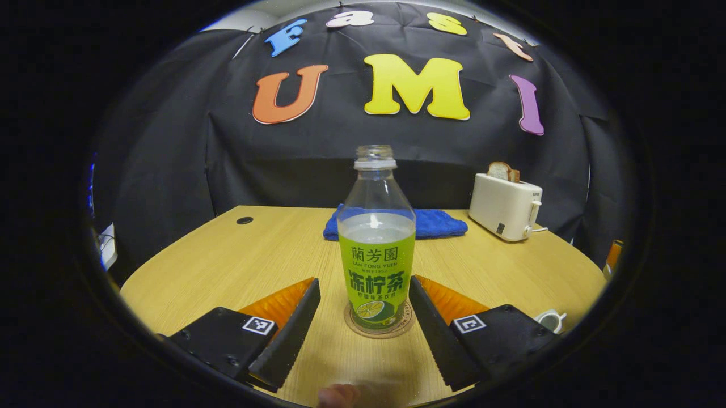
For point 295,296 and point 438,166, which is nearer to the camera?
point 295,296

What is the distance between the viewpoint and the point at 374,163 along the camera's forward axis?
12.1cm

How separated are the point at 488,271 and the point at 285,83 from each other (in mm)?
830

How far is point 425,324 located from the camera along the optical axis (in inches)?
3.73

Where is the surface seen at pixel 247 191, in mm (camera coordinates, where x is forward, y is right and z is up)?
(581, -437, 71)

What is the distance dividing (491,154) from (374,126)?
0.42 meters

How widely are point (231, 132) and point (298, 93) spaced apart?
307 mm

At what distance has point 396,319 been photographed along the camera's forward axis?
151 millimetres

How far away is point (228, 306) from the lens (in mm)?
160

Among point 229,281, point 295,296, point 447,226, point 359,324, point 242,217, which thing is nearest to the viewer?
point 295,296

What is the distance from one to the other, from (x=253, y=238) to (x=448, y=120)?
66.8 cm

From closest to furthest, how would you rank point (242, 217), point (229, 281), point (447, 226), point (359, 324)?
point (359, 324), point (229, 281), point (447, 226), point (242, 217)

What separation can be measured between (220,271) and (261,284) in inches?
3.86

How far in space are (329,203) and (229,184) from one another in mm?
425

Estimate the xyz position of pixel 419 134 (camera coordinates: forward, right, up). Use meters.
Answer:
(0.492, 0.172, 0.258)

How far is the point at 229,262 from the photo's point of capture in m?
0.26

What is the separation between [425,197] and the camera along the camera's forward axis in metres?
0.56

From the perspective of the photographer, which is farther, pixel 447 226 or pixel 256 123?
pixel 256 123

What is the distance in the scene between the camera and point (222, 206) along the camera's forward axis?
0.59m

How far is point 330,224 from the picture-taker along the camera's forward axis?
0.41m

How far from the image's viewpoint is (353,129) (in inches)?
19.66

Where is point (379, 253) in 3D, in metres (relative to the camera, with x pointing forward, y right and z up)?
(0.118, 0.011, -0.034)

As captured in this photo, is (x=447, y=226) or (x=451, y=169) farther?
(x=451, y=169)
